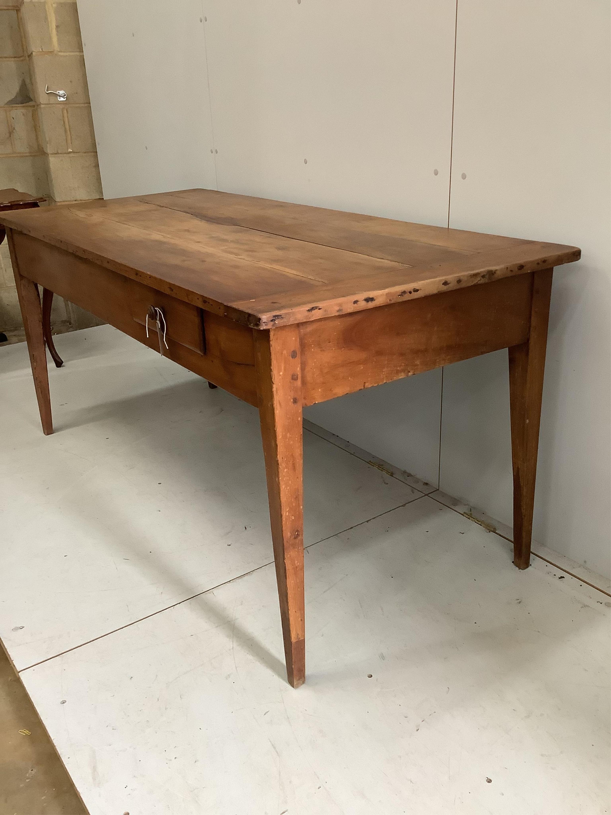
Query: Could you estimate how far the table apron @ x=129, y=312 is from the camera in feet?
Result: 11.5 ft.
